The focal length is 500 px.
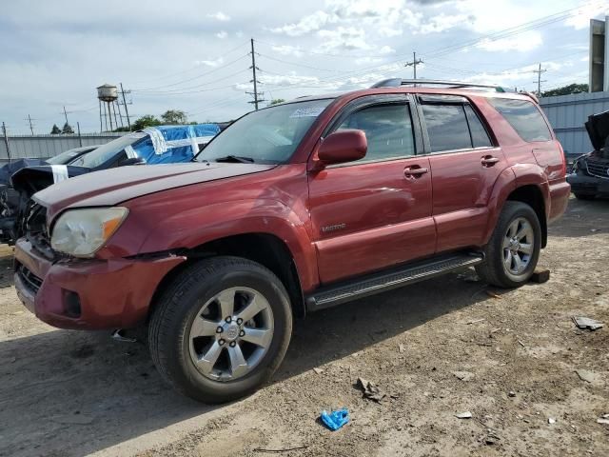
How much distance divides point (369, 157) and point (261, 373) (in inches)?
65.4

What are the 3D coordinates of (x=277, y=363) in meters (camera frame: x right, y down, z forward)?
(-0.17, 0.84, 3.13)

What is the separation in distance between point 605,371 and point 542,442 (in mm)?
984

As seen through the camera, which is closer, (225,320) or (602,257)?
(225,320)

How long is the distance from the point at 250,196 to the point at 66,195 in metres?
1.12

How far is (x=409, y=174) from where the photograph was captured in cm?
371

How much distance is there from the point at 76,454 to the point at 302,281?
1.54m

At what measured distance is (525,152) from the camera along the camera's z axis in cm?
466

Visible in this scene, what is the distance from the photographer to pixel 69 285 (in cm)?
262

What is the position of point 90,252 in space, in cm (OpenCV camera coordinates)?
(-112, 13, 264)

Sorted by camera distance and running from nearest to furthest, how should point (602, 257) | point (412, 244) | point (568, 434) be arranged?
point (568, 434), point (412, 244), point (602, 257)

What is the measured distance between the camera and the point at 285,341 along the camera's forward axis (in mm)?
3137

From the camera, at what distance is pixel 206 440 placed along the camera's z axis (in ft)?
8.68

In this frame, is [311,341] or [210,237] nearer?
[210,237]

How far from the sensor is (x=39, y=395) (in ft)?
10.4

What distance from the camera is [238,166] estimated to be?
3.39 metres

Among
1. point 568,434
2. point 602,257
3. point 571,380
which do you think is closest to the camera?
point 568,434

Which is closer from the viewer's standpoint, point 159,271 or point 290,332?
point 159,271

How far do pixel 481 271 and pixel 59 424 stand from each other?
3.60 metres

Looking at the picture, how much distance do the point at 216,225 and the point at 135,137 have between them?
17.5 feet

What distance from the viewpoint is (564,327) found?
3.87m

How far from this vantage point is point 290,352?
3.65 meters

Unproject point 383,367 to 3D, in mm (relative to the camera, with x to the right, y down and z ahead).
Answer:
(524, 930, 3357)
